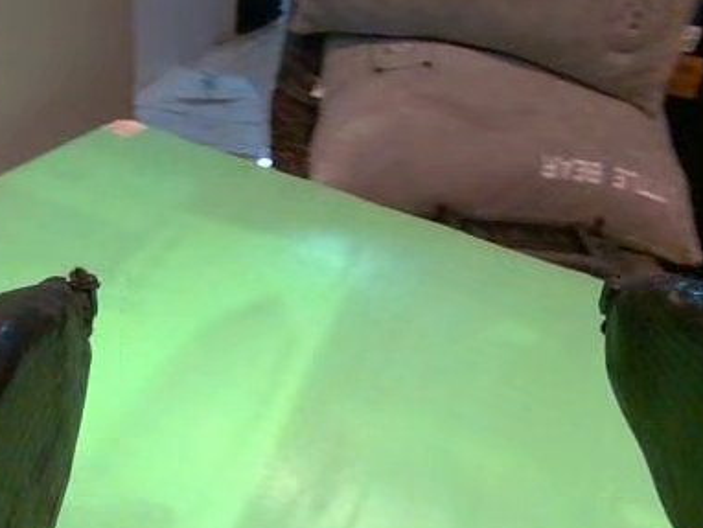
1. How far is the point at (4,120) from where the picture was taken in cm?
Around 51.7 cm.
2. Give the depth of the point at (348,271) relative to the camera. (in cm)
Around 45.2 cm.
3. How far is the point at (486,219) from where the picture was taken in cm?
Around 76.0 cm.
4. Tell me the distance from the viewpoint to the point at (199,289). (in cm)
Around 41.5 cm.
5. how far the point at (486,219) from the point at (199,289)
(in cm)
Around 41.5 cm.
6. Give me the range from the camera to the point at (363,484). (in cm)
Around 32.5 cm.
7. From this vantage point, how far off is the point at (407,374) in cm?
Around 38.7 cm.
